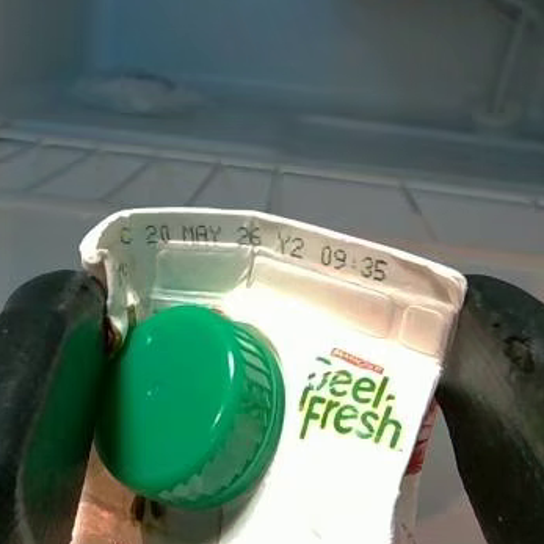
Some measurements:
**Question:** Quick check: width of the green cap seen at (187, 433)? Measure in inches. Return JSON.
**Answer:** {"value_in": 1.0}

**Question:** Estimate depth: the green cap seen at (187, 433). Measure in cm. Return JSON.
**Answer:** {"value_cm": 8.1}

